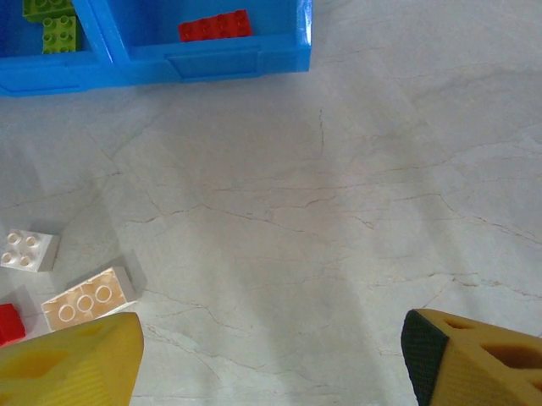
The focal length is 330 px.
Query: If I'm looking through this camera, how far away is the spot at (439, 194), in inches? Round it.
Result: 11 inches from the camera.
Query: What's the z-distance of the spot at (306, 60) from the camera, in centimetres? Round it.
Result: I'd say 27 centimetres.
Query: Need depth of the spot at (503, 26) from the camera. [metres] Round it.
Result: 0.30 metres or so.
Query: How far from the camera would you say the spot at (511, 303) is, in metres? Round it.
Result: It's about 0.26 metres away.
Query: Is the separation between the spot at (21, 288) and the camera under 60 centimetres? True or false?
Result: true
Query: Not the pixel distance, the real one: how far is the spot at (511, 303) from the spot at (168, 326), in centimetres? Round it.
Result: approx 28 centimetres
